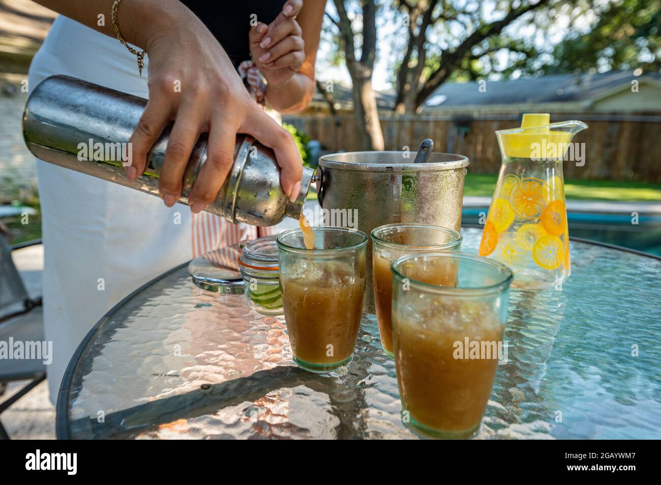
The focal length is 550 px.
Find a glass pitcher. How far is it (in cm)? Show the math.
Position in the image: (531, 203)
Edge pixels: (524, 288), (538, 114)
Span in the image = √((538 − 524)² + (288 − 114)²) = 175 px
Actual span ≈ 21.9 cm
Depth = focal length × actual span ÷ span in the image = 550 × 21.9 ÷ 175 = 68.8 cm
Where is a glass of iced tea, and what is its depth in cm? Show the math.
Position in the image: (447, 339)
Edge pixels: (442, 436), (453, 253)
Span in the image = √((453 − 442)² + (436 − 253)²) = 183 px
Actual span ≈ 14.4 cm
Depth = focal length × actual span ÷ span in the image = 550 × 14.4 ÷ 183 = 43.3 cm
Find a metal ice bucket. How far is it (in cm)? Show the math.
Position in the image: (390, 192)
Edge pixels: (319, 198), (462, 188)
Span in the image = √((462 − 319)² + (198 − 188)²) = 143 px
Actual span ≈ 15.2 cm
Depth = focal length × actual span ÷ span in the image = 550 × 15.2 ÷ 143 = 58.5 cm
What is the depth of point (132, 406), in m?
0.48
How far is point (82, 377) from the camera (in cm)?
51.6
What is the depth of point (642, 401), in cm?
48.8
